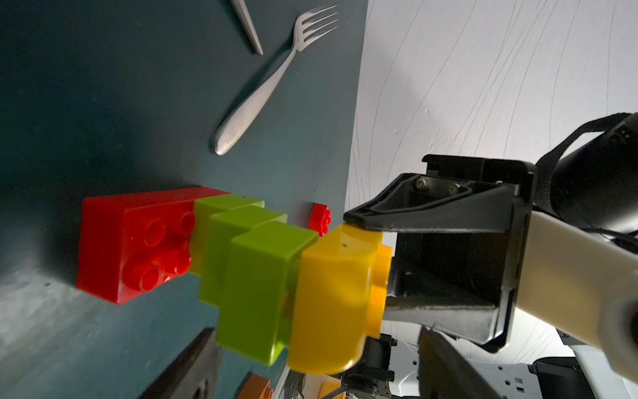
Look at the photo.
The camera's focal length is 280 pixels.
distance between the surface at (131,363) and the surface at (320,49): 11.9 inches.
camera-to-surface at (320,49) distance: 12.0 inches.
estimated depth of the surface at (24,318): 3.4 inches.
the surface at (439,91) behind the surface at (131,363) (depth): 17.8 inches.
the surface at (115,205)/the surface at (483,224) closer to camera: The surface at (115,205).
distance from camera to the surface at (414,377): 16.7 inches.
